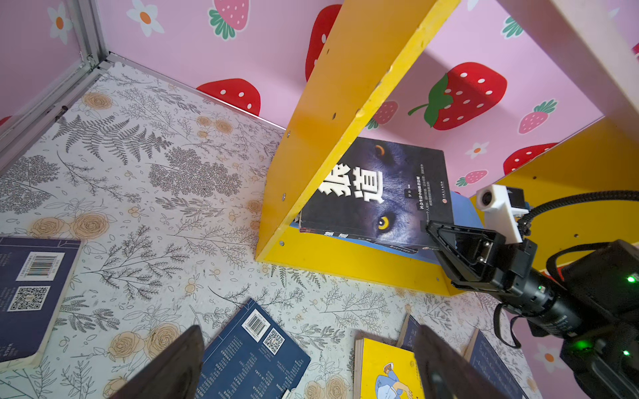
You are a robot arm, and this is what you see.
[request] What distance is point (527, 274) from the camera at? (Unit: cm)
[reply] Approximately 24.5 cm
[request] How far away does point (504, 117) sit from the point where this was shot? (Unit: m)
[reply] Approximately 0.607 m
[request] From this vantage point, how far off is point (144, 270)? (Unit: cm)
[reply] Approximately 31.4 cm
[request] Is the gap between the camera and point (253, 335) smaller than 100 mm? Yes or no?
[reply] No
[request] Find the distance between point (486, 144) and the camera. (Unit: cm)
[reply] Approximately 67.7 cm
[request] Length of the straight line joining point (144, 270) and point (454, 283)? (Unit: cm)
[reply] Approximately 44.9 cm
